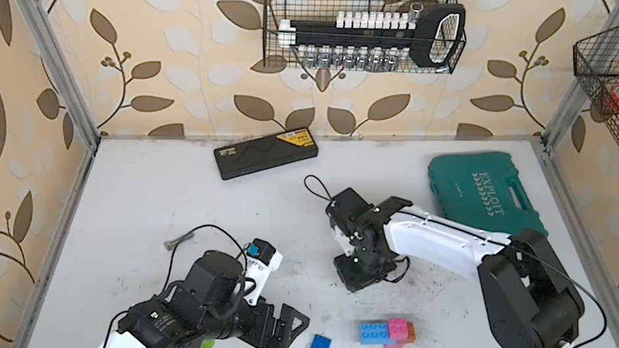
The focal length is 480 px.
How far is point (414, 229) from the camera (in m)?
0.657
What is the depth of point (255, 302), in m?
0.694
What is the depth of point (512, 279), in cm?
52.8
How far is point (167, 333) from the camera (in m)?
0.556
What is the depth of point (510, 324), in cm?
53.5
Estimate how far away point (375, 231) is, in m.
0.718
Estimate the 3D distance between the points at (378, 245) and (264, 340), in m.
0.220
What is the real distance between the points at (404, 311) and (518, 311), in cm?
43.0
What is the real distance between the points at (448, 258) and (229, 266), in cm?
27.8
